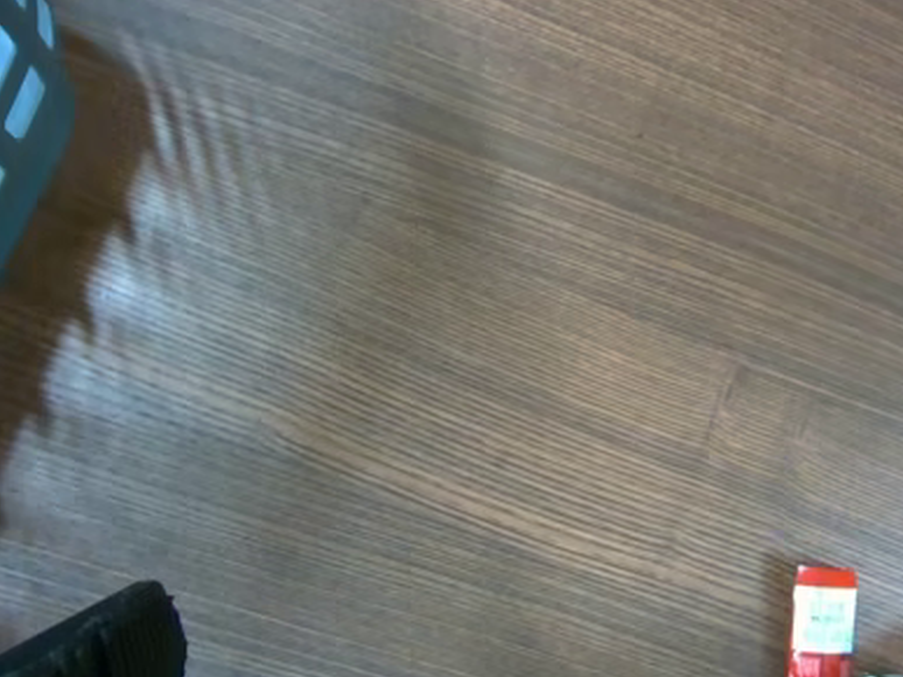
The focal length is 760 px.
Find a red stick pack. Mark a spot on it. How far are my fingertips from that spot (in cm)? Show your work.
Where the fingertips would meet: at (555, 622), depth ≈ 9.5 cm
Red stick pack: at (822, 636), depth ≈ 30.4 cm
Forward = object depth − fingertip depth = 30.4 − 9.5 = 20.9 cm
Right of the fingertips ≈ 10.5 cm
Down from the fingertips ≈ 8.0 cm
Total distance = √(forward² + right² + down²) = √(20.9² + 10.5² + 8.0²) = 24.7 cm
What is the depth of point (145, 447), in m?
0.27
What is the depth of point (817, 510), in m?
0.32
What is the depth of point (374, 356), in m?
0.29
